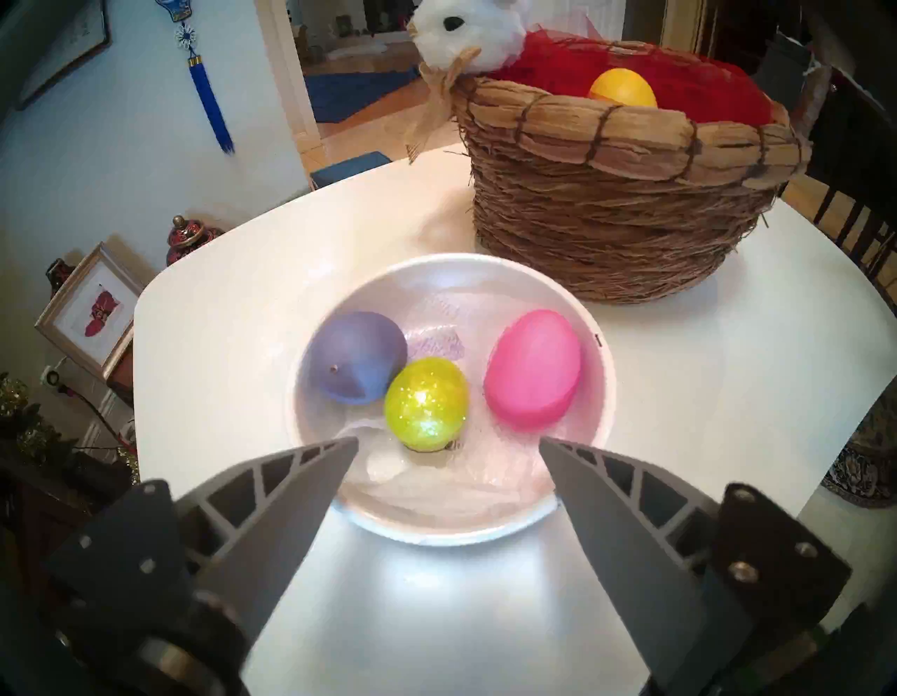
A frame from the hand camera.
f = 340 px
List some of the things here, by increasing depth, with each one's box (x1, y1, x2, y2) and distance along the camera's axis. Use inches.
1. yellow glitter egg: [384, 357, 469, 452]; 5.2 in
2. pink egg: [484, 310, 582, 431]; 5.4 in
3. purple egg: [308, 312, 408, 404]; 5.5 in
4. white plush bunny: [412, 0, 528, 73]; 5.9 in
5. yellow glitter egg: [588, 68, 657, 108]; 6.1 in
6. brown wicker basket: [451, 76, 810, 303]; 6.2 in
7. white bowl: [292, 254, 616, 546]; 7.2 in
8. red tulle fabric: [489, 29, 771, 126]; 7.9 in
9. blue tassel ornament: [175, 21, 235, 154]; 32.6 in
10. red decorative jar: [166, 215, 224, 266]; 35.6 in

